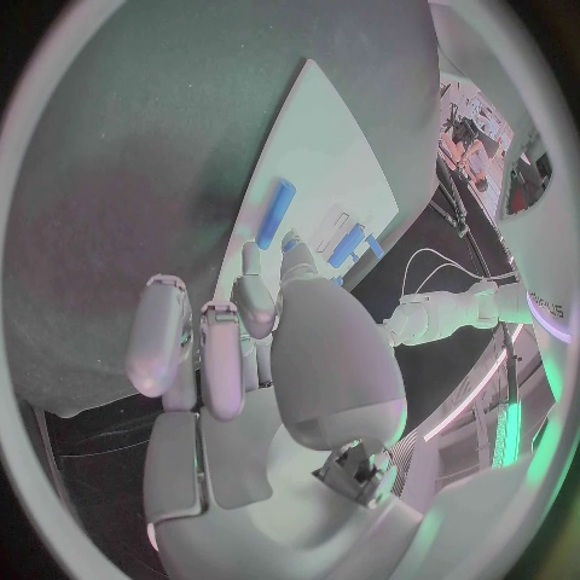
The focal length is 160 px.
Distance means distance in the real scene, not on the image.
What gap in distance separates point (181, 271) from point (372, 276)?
2.817 ft

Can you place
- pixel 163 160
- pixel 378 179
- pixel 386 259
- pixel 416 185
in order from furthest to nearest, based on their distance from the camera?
pixel 386 259 → pixel 416 185 → pixel 378 179 → pixel 163 160

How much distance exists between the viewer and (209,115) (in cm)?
6.1

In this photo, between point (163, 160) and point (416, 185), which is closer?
point (163, 160)

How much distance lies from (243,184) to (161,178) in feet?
0.183

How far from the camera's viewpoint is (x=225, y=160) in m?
0.086

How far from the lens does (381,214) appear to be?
27.7 cm

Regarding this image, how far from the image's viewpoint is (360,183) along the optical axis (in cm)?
17.0

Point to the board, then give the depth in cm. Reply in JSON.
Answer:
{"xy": [338, 146], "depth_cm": 11.7}

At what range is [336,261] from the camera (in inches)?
9.12

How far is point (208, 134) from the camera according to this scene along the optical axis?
68mm

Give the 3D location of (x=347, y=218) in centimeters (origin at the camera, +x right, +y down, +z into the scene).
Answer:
(7.7, -7.1, 18.6)

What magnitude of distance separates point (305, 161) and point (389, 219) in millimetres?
324

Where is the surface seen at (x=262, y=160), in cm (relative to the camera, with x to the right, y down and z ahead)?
(-1.5, -6.9, 9.5)

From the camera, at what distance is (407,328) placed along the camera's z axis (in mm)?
345

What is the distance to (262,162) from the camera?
0.316ft

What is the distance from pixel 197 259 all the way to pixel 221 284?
0.043 metres

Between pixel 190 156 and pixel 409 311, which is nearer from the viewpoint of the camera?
pixel 190 156
